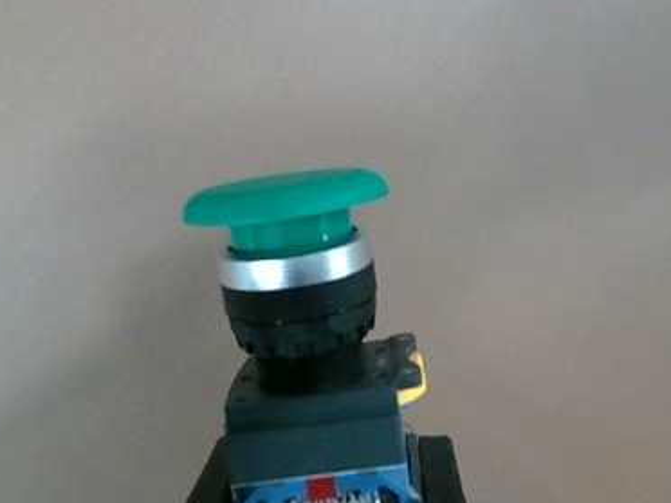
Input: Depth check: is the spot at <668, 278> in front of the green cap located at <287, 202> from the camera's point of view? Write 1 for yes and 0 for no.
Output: 0
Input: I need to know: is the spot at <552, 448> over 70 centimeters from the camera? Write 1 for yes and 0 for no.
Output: 0
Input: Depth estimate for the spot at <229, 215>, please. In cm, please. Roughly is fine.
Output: Its depth is about 13 centimeters.
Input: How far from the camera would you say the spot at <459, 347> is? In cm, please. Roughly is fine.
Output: I'd say 30 centimeters.
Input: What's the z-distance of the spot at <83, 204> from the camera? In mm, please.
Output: Close to 280 millimeters.
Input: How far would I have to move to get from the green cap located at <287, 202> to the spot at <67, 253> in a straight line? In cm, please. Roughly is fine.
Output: Approximately 19 centimeters.
